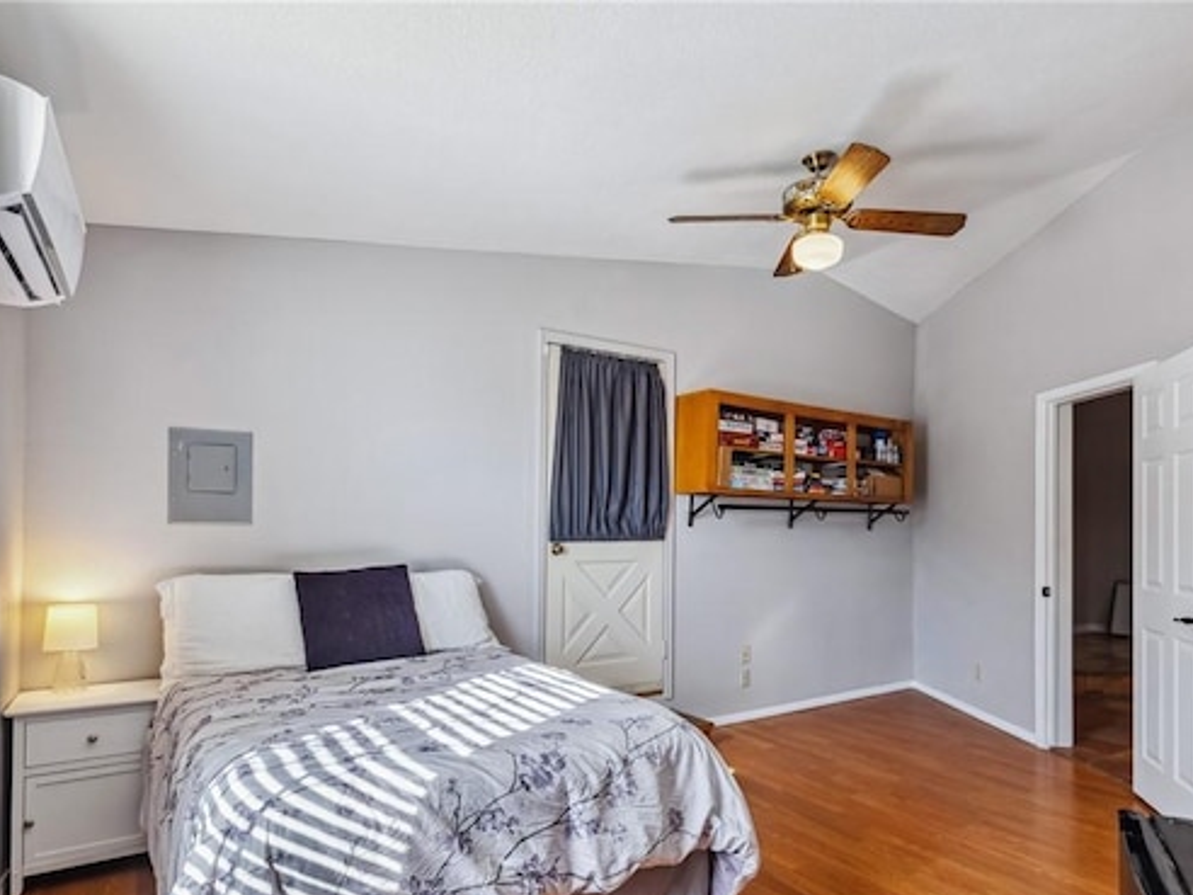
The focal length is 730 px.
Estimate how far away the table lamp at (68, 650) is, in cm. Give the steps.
Endpoints: (70, 602), (70, 689)
Real span ≈ 32.4 cm
Span in pixels = 689 - 602 = 87 px
Distance from the camera = focal length · real span / span in pixels = 730 · 32.4 / 87 = 271.9 cm
